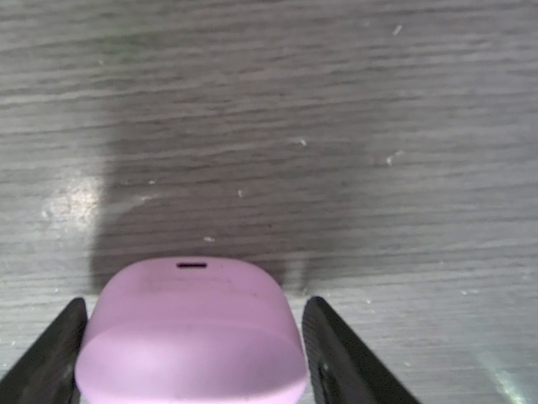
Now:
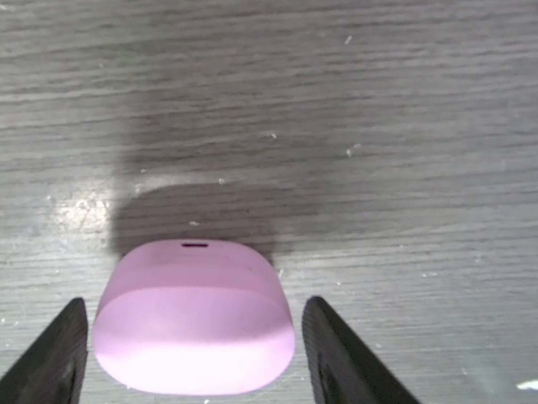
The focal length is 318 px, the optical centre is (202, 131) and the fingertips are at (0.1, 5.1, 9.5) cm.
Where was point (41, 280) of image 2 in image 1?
[39, 299]
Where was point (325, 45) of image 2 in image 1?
[369, 37]
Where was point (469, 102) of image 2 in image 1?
[535, 103]
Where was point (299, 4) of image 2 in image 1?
out of view
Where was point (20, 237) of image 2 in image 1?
[13, 255]
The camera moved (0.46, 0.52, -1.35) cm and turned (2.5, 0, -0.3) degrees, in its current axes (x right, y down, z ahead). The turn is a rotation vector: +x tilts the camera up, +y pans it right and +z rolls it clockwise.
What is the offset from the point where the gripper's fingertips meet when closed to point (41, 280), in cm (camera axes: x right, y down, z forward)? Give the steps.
Same point in image 1: (39, 299)
Lens distortion: small
With the camera's turn undone = (39, 299) rotated by (-2.5, 0, 0.3) degrees = (34, 316)
Parallax in y = 316 − 280 = 36 px
Pixels from centre = 316 − 131 = 185 px
Depth = (focal length × move down − pixels from centre × move ahead) / parallax = (318 × 0.52 − 185 × (-1.35)) / 36 = (165.36 − (-249.75)) / 36 = 415.11 / 36 = 11.5 cm
Right of the camera ≈ -5.8 cm
Down from the camera ≈ 5.0 cm
Offset = (right, down, depth) − fingertips = (-5.8, 5.0, 11.5) − (0.1, 5.1, 9.5) = (-5.9, -0.1, 2.0) cm
Would the fingertips close on that exact spot? no
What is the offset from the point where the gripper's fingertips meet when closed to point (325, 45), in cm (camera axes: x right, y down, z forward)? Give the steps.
Same point in image 1: (369, 37)
Lens distortion: small
With the camera's turn undone = (369, 37) rotated by (-2.5, 0, 0.3) degrees = (367, 53)
Parallax in x = 367 − 325 = 42 px
Pixels from centre = 367 − 202 = 165 px
Depth = (focal length × move right − pixels from centre × move ahead) / parallax = (318 × 0.46 − 165 × (-1.35)) / 42 = (146.28 − (-222.75)) / 42 = 369.03 / 42 = 8.8 cm
Right of the camera ≈ 3.4 cm
Down from the camera ≈ -2.2 cm
Offset = (right, down, depth) − fingertips = (3.4, -2.2, 8.8) − (0.1, 5.1, 9.5) = (3.3, -7.3, -0.7) cm
Would the fingertips close on that exact spot? no
